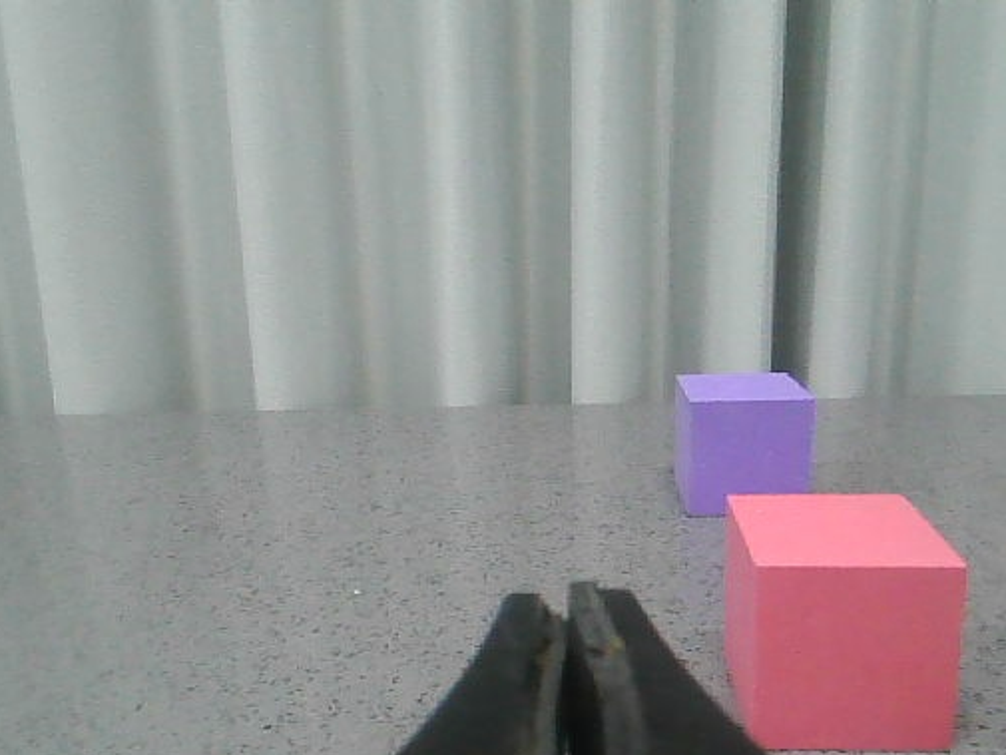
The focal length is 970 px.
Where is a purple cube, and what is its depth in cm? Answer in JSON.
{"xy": [746, 427], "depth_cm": 47.6}
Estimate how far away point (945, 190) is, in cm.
71.3
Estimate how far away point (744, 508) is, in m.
0.33
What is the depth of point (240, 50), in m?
0.65
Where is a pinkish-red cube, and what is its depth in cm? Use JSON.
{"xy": [847, 588], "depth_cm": 28.1}
